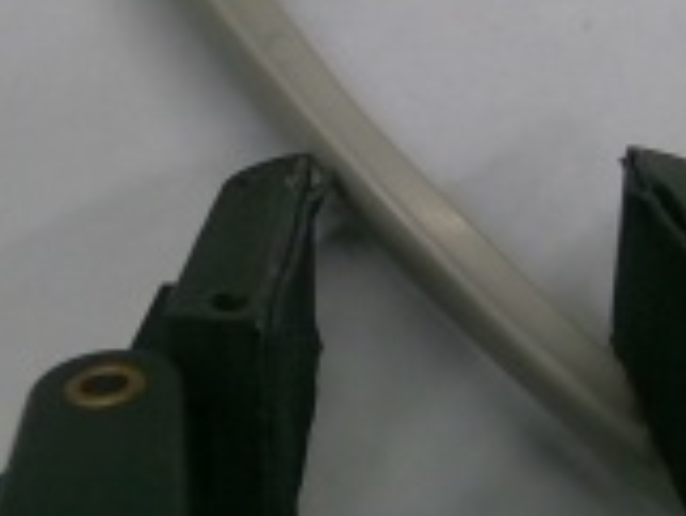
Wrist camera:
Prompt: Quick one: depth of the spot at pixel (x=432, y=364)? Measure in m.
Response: 0.110 m

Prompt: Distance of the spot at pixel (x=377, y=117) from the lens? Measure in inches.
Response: 4.6 in

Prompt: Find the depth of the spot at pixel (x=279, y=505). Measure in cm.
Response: 7.1 cm

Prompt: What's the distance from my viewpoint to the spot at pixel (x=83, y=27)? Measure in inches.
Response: 4.6 in

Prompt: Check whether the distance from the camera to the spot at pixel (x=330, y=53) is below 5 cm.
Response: Nope

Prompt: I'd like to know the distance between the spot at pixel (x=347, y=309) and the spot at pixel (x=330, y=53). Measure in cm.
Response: 3.3 cm

